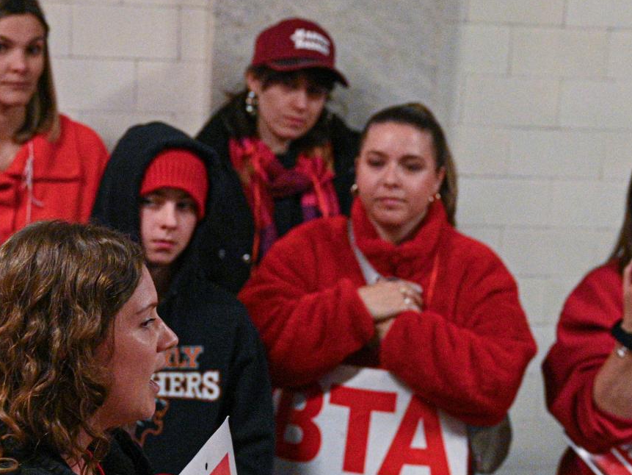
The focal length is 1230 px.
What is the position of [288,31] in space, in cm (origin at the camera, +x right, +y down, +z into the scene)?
(-9, -71, 434)

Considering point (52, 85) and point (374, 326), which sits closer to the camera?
point (374, 326)

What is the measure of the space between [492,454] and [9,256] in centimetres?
204

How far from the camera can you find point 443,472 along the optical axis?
341 cm

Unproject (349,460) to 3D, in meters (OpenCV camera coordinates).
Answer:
(0.09, 0.61, 3.41)

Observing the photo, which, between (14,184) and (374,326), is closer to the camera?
(374,326)

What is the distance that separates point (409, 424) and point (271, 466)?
415mm

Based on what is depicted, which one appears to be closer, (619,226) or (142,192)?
(142,192)

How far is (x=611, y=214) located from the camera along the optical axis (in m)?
5.03

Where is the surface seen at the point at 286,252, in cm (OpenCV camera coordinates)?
(-8, 4, 357)

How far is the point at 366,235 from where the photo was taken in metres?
3.51

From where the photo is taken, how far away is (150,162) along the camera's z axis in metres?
3.47

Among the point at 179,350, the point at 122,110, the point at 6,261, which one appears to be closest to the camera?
the point at 6,261

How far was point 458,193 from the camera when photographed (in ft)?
15.7

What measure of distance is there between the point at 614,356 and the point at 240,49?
2.11 meters

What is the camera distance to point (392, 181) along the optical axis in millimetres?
3428

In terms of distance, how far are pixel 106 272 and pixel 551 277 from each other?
3.35 m

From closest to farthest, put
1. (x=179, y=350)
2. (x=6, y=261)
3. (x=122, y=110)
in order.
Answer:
1. (x=6, y=261)
2. (x=179, y=350)
3. (x=122, y=110)

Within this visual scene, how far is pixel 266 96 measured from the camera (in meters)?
4.30

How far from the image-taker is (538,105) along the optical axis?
194 inches

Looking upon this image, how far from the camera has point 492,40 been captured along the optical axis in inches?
193

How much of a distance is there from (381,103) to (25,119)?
50.4 inches

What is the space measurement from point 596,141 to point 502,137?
1.29 feet
